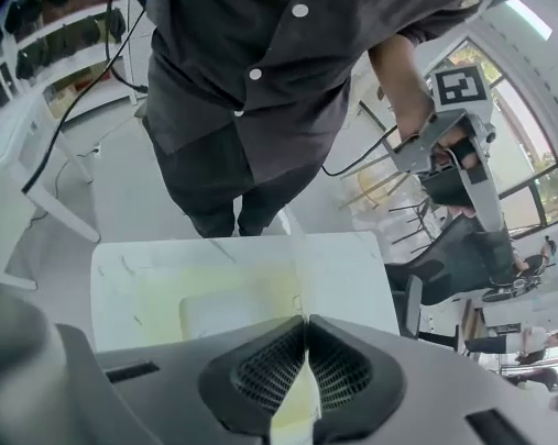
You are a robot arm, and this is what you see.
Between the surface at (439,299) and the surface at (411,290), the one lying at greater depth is the surface at (439,299).
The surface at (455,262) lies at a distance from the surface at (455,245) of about 0.101 meters.
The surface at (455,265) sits 0.556 meters from the camera.
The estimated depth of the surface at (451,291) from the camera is 0.610 meters.
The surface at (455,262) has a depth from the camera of 0.552 meters.
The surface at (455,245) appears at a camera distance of 0.538 meters.
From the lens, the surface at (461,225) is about 0.508 meters away.
